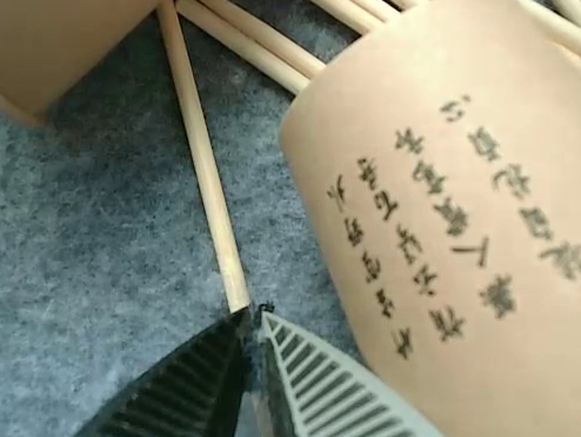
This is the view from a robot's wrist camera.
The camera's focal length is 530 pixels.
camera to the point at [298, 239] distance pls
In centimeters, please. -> 14
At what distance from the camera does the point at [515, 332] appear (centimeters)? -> 7
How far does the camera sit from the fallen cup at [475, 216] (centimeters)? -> 8
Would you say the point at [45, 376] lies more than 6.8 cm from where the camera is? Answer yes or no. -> yes
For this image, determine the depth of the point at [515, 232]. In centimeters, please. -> 8
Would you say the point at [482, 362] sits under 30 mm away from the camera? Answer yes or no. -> no
